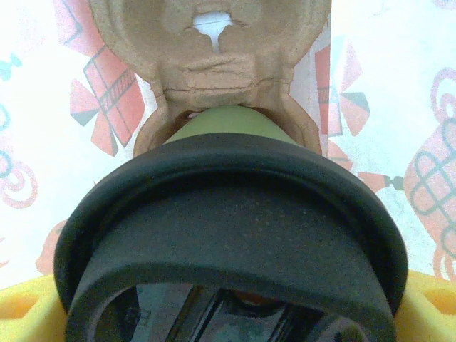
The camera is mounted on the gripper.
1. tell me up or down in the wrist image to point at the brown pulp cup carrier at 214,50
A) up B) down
A)
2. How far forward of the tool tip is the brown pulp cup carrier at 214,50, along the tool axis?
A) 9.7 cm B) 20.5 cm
A)
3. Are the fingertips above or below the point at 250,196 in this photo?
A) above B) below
B)
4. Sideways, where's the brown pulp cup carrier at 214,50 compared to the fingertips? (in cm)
Left 0.7 cm
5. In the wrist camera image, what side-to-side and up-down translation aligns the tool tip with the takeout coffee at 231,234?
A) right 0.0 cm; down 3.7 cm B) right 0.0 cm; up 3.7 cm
B)
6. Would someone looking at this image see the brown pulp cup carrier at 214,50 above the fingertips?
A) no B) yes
B)
